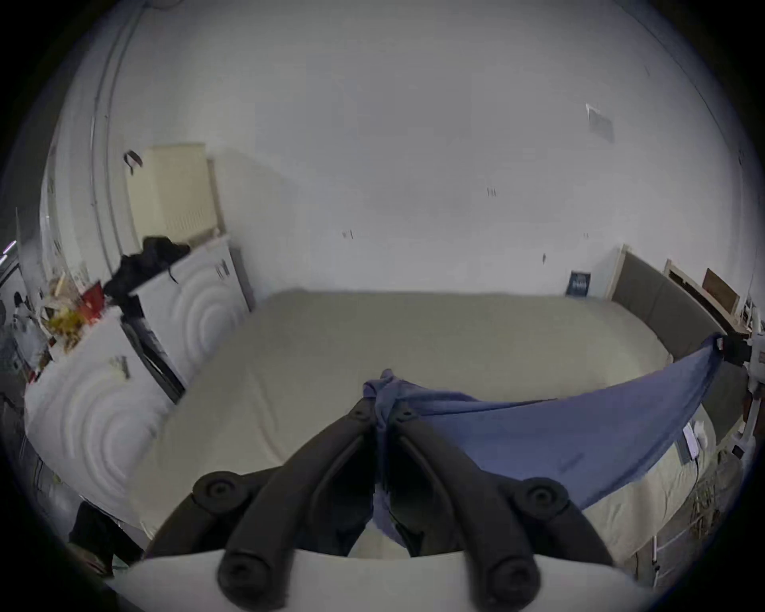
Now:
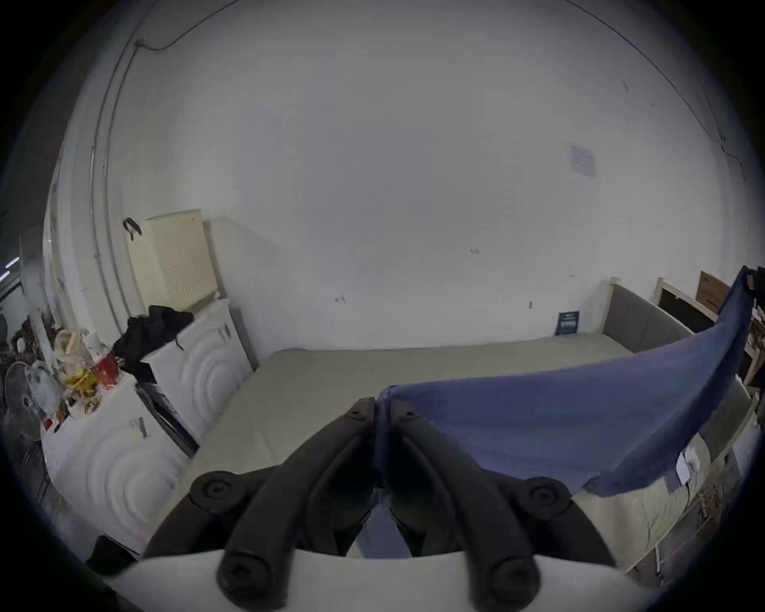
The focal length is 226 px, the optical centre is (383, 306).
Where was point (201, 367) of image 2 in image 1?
[194, 303]
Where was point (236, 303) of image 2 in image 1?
[236, 239]
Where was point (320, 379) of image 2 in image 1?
[321, 316]
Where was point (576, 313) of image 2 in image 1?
[588, 276]
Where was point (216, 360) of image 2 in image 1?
[211, 297]
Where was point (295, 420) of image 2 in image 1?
[292, 356]
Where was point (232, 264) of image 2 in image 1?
[234, 200]
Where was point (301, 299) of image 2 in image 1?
[306, 235]
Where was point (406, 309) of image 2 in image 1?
[417, 249]
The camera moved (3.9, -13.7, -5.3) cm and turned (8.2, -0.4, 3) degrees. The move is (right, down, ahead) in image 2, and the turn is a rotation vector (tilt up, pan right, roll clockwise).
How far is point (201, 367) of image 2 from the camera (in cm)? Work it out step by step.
Same point in image 1: (194, 303)
Lens distortion: too large to triangulate
Depth by eye ≈ 75.3 cm
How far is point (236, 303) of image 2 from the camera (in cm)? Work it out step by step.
Same point in image 1: (236, 239)
Lens distortion: too large to triangulate
Depth by eye ≈ 114.7 cm
